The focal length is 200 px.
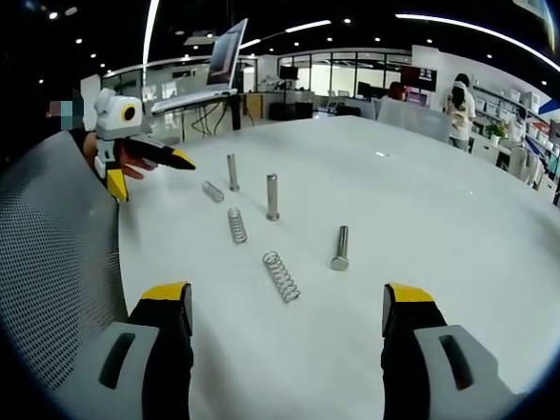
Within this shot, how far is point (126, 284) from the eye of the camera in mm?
158

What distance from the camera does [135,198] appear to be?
301mm

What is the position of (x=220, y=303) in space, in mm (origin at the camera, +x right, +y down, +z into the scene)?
(-51, 81, 156)

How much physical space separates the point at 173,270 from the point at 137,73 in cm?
637.9

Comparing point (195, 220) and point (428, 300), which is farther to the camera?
point (195, 220)

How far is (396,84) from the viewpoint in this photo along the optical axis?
201.1cm

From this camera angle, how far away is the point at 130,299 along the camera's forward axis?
0.144 meters

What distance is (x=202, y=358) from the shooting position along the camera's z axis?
0.367 ft

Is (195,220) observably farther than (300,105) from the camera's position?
No

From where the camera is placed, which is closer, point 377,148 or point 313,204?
point 313,204

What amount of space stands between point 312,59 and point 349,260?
6393 millimetres

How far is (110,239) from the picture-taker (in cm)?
22.8

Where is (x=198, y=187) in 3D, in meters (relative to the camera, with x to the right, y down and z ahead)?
(-0.142, -0.039, 0.331)

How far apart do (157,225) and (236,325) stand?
0.182 m

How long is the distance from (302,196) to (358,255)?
13.2 centimetres

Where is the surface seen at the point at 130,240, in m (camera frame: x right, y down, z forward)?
(-0.198, 0.043, 0.213)

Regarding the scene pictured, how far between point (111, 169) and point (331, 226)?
11.11 inches

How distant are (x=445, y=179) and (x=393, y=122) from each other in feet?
2.671

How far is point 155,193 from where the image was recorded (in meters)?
0.313

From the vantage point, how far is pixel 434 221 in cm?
24.1

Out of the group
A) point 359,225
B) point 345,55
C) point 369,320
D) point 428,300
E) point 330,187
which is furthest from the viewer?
point 345,55

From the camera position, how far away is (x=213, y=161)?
0.432 metres

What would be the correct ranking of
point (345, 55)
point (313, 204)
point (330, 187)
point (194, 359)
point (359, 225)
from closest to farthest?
point (194, 359), point (359, 225), point (313, 204), point (330, 187), point (345, 55)
